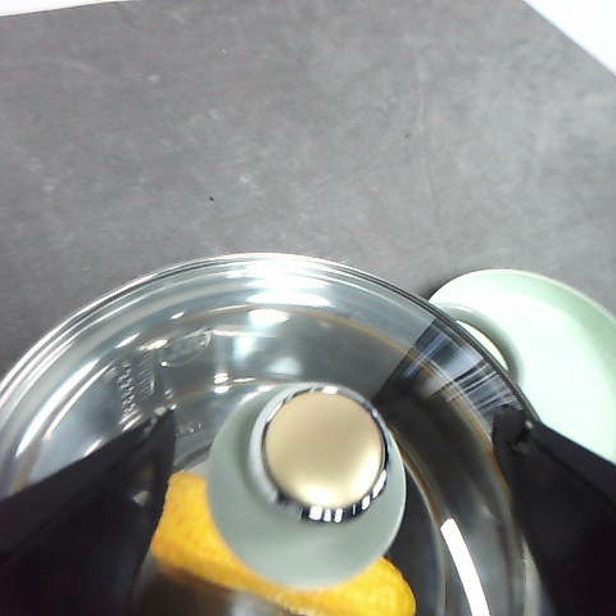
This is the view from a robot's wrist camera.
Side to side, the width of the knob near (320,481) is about 3.8 centimeters.
